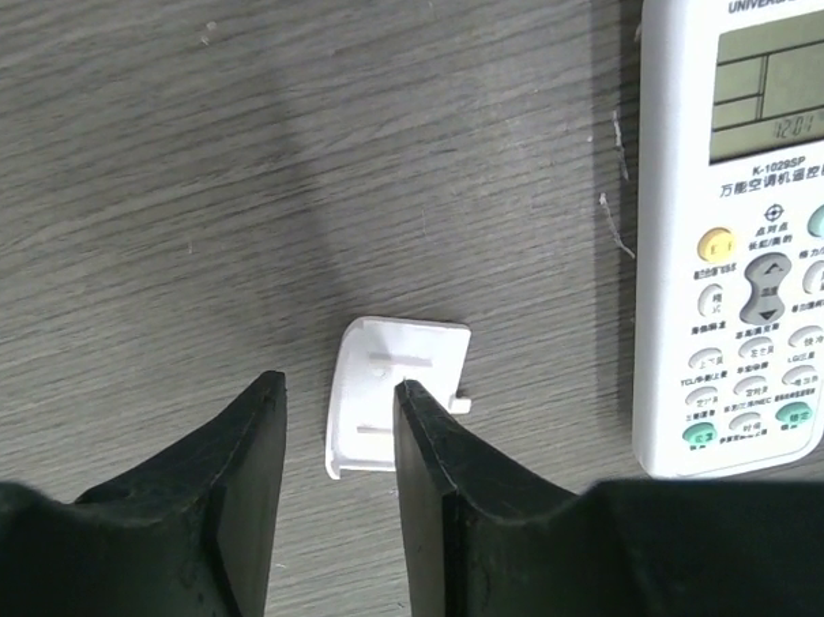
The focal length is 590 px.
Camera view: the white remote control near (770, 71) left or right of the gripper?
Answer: right
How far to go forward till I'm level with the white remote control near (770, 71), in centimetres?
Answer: 3.1
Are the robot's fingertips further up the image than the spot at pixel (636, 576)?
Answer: yes
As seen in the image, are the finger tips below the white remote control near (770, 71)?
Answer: yes
